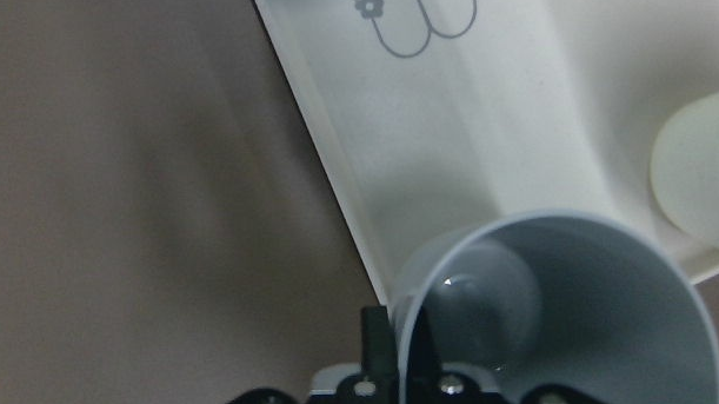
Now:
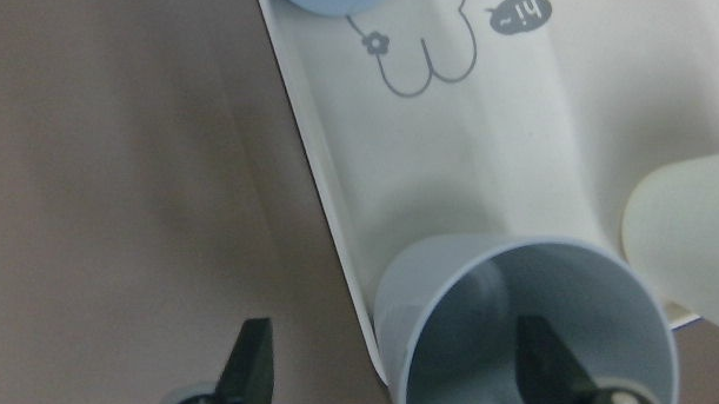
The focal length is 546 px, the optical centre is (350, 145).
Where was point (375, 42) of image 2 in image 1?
[369, 6]
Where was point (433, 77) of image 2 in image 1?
[432, 34]
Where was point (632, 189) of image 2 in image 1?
[655, 132]
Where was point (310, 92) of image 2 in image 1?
[306, 64]
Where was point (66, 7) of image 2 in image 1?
[45, 0]
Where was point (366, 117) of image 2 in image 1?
[367, 84]
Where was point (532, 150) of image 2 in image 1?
[545, 102]
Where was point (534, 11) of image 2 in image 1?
out of view
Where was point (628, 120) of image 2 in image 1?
[644, 61]
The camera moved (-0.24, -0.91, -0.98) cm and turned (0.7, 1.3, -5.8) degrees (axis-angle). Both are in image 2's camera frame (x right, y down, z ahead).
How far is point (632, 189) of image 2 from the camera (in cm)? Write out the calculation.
In image 1: (655, 132)
Lens distortion: small
Corrected for the turn = (655, 132) rotated by (-0.7, -1.3, 5.8) degrees = (638, 169)
Shift in y = 169 - 189 = -20 px
Pixels from centre = 169 - 145 = 24 px
Depth = (focal length × move down - pixels from centre × move ahead) / shift = (546 × (-0.91) - 24 × (-0.98)) / (-20) = (-496.86 - (-23.52)) / (-20) = -473.34 / (-20) = 23.7 cm
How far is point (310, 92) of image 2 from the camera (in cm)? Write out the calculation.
In image 1: (306, 64)
Lens distortion: small
Corrected for the turn = (306, 64) rotated by (-0.7, -1.3, 5.8) degrees = (302, 66)
Shift in y = 66 - 92 = -26 px
Pixels from centre = 66 - 145 = -79 px
Depth = (focal length × move down - pixels from centre × move ahead) / shift = (546 × (-0.91) - (-79) × (-0.98)) / (-26) = (-496.86 - 77.42) / (-26) = -574.28 / (-26) = 22.1 cm
